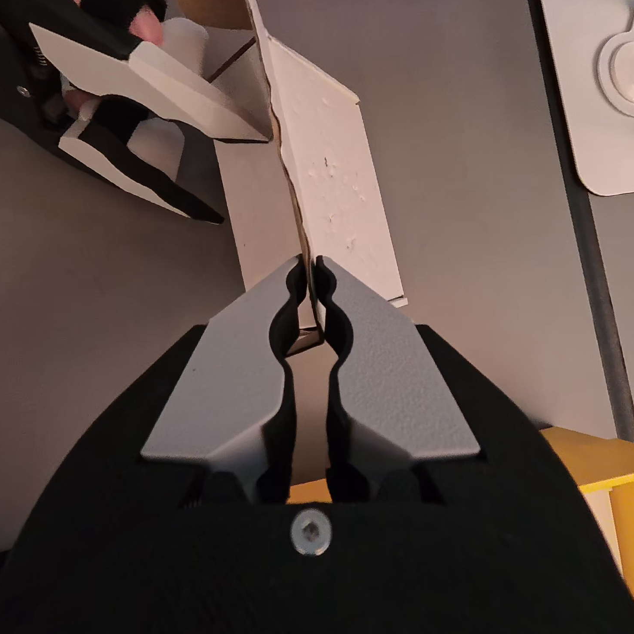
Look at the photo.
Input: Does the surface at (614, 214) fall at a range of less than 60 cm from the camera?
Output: Yes.
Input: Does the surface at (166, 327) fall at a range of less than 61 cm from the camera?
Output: Yes.
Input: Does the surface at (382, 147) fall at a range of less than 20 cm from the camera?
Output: No.
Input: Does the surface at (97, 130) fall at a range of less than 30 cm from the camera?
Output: Yes.
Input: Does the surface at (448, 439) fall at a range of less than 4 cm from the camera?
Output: No.
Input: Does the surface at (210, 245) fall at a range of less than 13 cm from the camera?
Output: No.
